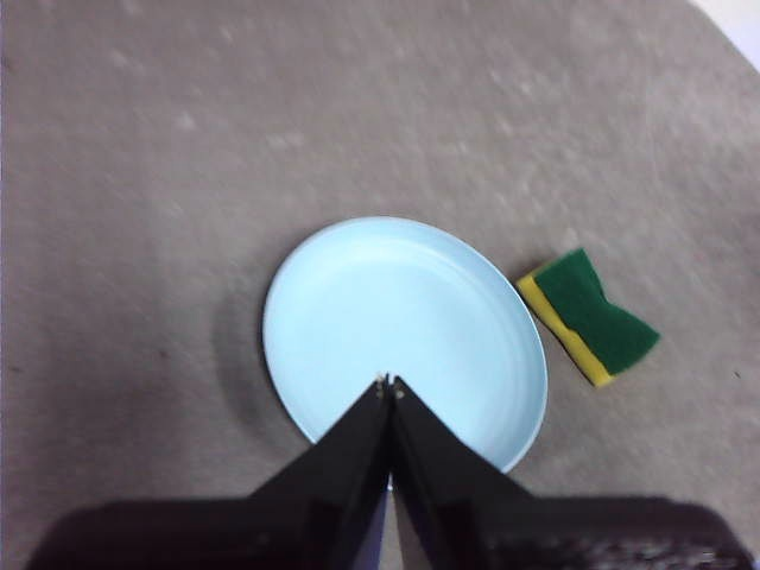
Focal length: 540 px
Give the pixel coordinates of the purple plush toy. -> This photo doesn't show any purple plush toy.
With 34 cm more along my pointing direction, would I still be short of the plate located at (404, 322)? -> no
